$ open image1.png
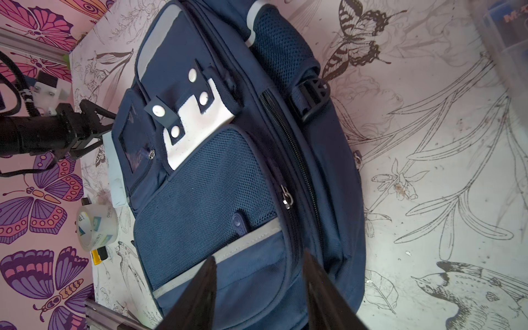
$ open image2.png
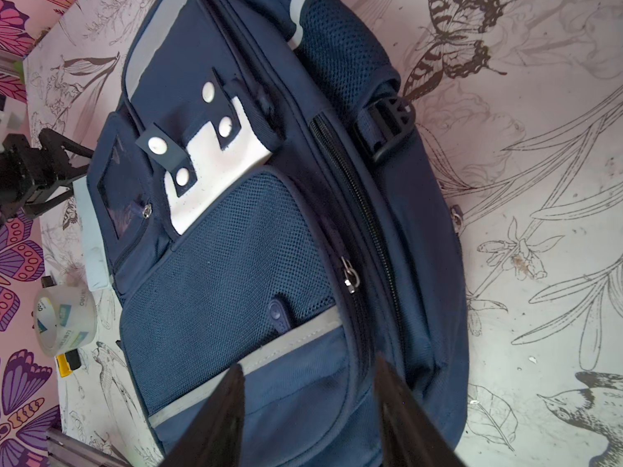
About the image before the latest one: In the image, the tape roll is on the left.
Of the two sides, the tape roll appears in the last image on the left.
